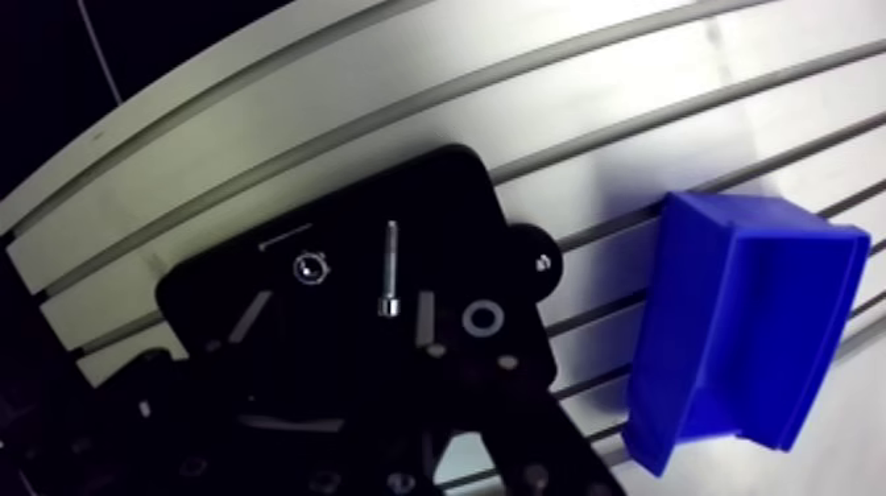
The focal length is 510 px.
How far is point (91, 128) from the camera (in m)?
0.239
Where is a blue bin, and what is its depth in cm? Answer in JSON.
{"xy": [738, 330], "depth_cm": 29.6}
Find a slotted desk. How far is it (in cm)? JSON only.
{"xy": [593, 104], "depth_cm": 24.1}
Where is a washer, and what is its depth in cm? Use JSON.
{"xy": [483, 317], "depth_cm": 27.7}
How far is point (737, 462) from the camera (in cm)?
33.8
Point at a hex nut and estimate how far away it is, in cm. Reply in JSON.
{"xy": [307, 267], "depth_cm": 26.1}
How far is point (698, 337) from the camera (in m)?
0.219
